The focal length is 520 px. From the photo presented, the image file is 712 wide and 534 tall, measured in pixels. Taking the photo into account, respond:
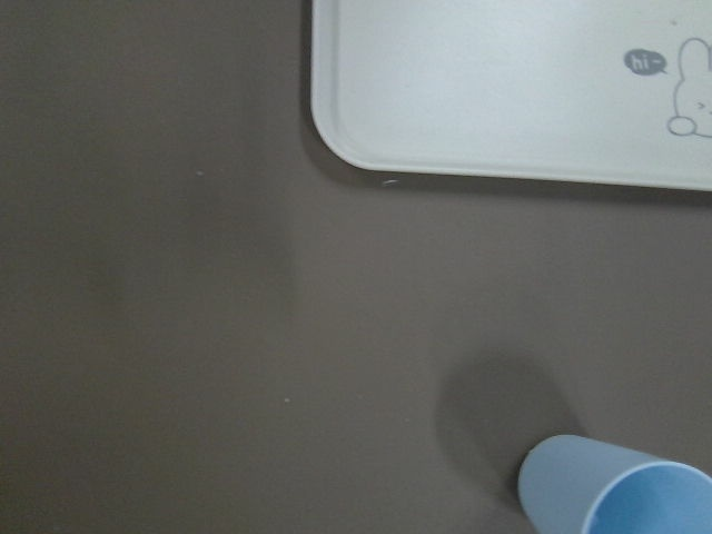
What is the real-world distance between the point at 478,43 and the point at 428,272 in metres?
0.137

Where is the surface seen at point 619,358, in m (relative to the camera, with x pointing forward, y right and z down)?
(0.306, 0.155, 0.052)

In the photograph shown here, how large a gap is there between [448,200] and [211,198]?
132 millimetres

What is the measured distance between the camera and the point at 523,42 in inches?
12.04

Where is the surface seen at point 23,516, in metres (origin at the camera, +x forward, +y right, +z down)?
(0.260, -0.169, 0.125)

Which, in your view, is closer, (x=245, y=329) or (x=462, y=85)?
(x=245, y=329)

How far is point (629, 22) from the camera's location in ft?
1.035

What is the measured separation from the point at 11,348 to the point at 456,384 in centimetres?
23.6

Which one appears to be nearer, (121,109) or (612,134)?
(121,109)

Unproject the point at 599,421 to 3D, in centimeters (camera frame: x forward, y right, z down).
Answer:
(30.2, 14.2, 8.8)

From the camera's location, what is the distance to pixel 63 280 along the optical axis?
0.879 feet

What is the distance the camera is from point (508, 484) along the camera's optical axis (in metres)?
0.293

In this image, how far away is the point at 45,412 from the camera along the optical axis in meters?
0.264

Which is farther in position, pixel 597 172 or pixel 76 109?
pixel 597 172

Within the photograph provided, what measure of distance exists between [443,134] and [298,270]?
114 mm

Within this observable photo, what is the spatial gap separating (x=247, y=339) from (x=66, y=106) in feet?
0.512

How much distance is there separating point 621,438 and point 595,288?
0.089m

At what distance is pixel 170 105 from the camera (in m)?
0.279

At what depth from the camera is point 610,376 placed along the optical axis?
0.304 m

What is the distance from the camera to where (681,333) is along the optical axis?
0.312 meters

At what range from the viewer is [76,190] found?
0.889ft
